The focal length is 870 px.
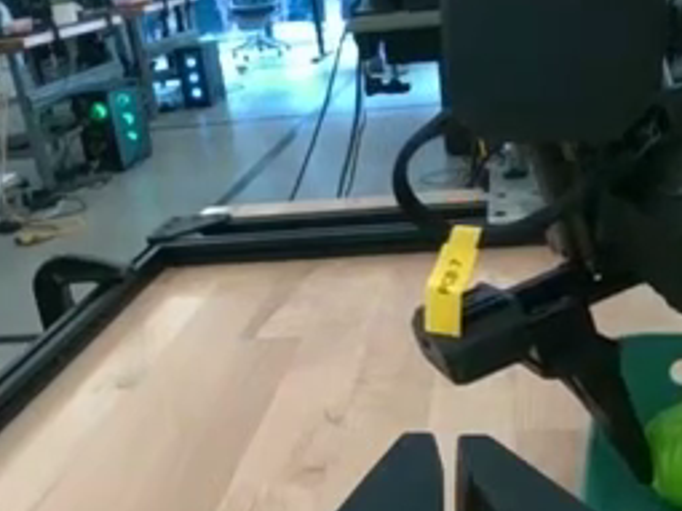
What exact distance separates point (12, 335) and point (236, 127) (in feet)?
7.890

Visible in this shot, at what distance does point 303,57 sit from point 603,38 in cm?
479.5

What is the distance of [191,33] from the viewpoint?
16.150ft

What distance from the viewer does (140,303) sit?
2.216 ft

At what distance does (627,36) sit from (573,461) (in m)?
0.232

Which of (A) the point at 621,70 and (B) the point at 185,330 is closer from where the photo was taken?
(A) the point at 621,70

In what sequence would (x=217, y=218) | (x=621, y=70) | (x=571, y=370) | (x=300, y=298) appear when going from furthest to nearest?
(x=217, y=218) → (x=300, y=298) → (x=571, y=370) → (x=621, y=70)

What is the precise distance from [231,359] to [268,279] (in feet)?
0.446

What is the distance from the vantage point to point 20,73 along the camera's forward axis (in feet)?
12.770

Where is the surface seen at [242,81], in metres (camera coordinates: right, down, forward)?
(-0.557, -0.980, 5.062)

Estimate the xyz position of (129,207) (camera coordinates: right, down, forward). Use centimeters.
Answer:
(-87.9, -19.4, 368.9)

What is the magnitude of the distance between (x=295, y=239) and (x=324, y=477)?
1.094 feet

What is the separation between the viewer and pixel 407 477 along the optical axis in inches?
3.53

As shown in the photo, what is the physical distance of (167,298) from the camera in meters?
0.675

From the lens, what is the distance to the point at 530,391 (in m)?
0.463

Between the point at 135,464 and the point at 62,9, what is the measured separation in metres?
4.324

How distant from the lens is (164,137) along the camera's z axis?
16.255 ft

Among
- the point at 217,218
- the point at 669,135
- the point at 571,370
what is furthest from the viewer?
the point at 217,218

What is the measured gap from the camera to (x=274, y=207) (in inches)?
32.47

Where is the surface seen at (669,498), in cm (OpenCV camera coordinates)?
(13.1, 9.7, 33.3)

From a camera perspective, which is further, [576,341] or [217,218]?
[217,218]

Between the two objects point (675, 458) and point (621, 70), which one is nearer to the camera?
point (621, 70)

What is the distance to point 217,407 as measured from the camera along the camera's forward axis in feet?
1.627
